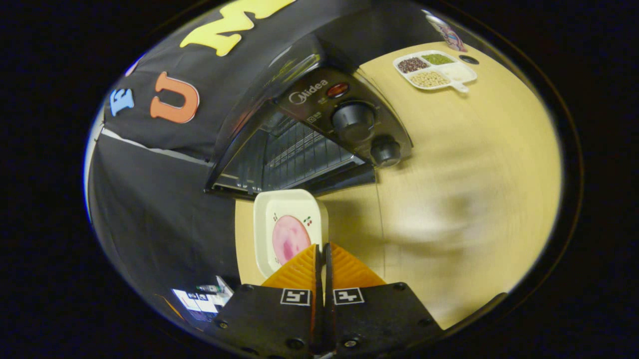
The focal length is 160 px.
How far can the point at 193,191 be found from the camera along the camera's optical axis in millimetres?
712

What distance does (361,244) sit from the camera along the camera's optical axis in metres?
0.236

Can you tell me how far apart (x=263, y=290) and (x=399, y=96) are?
1.179 ft

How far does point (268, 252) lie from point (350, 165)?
19.2 cm

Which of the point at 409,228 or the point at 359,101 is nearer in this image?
the point at 359,101

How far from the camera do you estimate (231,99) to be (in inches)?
16.96

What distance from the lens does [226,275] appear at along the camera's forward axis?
0.910 metres

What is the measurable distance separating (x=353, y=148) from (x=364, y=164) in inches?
2.26

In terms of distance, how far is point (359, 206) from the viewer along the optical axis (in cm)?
25.9

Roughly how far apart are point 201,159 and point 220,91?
0.470 meters

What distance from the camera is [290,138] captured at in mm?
304

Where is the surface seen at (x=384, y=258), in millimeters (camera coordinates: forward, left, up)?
(203, -96, -129)

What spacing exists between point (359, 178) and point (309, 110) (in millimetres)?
149

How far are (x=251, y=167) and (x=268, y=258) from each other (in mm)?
218

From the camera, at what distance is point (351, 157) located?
0.209 meters

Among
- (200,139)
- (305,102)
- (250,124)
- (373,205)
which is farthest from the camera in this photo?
(200,139)

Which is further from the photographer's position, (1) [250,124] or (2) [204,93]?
(2) [204,93]

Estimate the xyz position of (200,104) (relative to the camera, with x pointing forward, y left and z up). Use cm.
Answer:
(39.8, 44.4, 32.9)

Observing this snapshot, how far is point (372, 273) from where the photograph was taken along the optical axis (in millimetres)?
87

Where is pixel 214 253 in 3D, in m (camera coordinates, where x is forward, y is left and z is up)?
(0.876, 0.770, -0.591)

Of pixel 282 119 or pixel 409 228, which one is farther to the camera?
pixel 282 119

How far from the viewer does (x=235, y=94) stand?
0.416 meters

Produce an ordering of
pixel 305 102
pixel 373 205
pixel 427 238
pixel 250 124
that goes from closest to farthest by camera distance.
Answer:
pixel 305 102 → pixel 250 124 → pixel 427 238 → pixel 373 205
